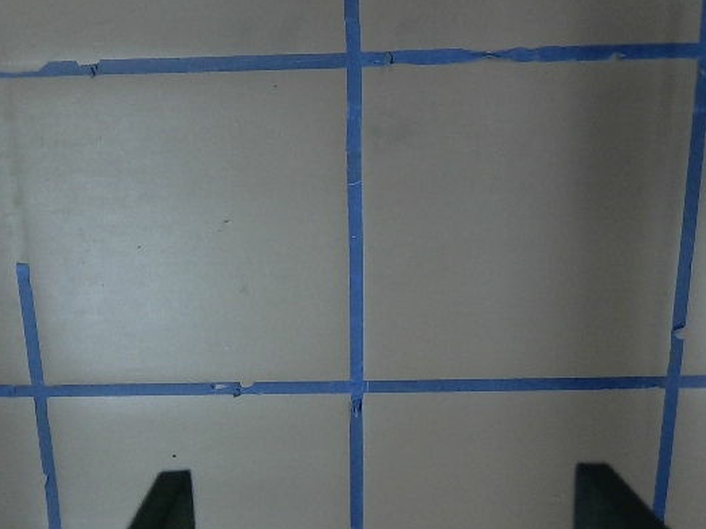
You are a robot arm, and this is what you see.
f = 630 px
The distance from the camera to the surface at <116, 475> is 50 cm.
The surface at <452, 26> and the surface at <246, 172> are 17 cm apart.
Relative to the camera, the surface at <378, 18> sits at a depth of 42 cm.
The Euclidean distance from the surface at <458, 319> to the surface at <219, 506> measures 24 cm.
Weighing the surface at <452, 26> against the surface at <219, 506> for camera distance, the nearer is the surface at <452, 26>.
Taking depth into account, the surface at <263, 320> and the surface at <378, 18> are 23 cm apart.
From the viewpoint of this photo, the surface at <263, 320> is 47 cm away.
